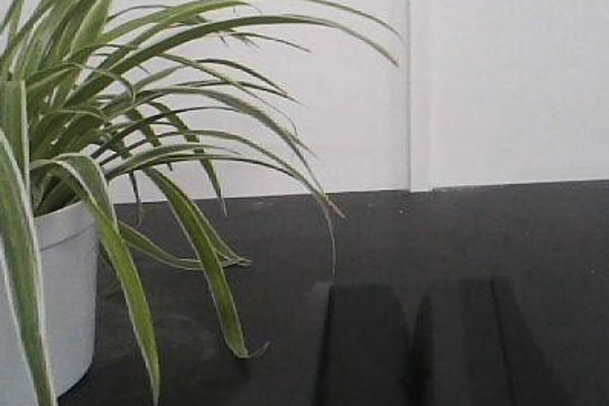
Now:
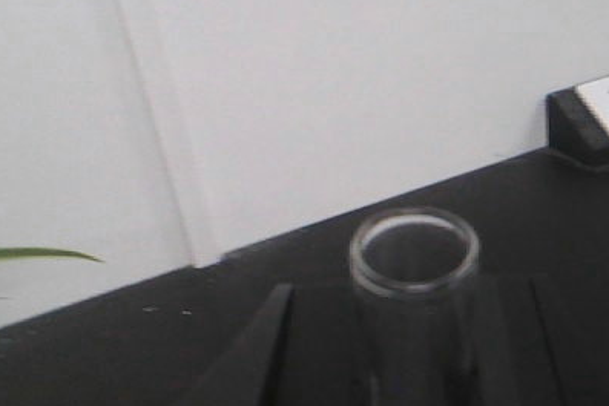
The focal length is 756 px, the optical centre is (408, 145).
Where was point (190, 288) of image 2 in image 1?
[405, 200]
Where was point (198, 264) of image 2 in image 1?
[412, 189]
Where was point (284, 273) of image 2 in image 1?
[484, 206]
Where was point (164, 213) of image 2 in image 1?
[397, 139]
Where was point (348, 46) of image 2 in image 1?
[576, 35]
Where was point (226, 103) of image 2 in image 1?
[466, 59]
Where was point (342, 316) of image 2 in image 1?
on the gripper
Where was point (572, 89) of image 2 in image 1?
out of view
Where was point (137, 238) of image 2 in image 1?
[372, 153]
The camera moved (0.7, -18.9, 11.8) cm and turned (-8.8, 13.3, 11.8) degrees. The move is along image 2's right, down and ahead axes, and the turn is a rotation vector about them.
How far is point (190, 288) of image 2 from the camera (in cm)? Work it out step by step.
Match in image 1: (405, 200)
Lens distortion: small
Corrected for the turn = (405, 200) rotated by (8.8, -13.3, -11.8) degrees = (227, 102)
Shift in y = 102 - 288 = -186 px
Pixels from centre = 102 - 145 = -43 px
Depth = (focal length * move down - pixels from centre * move ahead) / shift = (756 * (-18.9) - (-43) * 11.8) / (-186) = (-14288.4 - (-507.4)) / (-186) = -13781 / (-186) = 74.1 cm
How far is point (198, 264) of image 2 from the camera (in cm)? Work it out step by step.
Match in image 1: (412, 189)
Lens distortion: small
Corrected for the turn = (412, 189) rotated by (8.8, -13.3, -11.8) degrees = (231, 89)
Shift in y = 89 - 264 = -175 px
Pixels from centre = 89 - 145 = -56 px
Depth = (focal length * move down - pixels from centre * move ahead) / shift = (756 * (-18.9) - (-56) * 11.8) / (-175) = (-14288.4 - (-660.8)) / (-175) = -13627.6 / (-175) = 77.9 cm
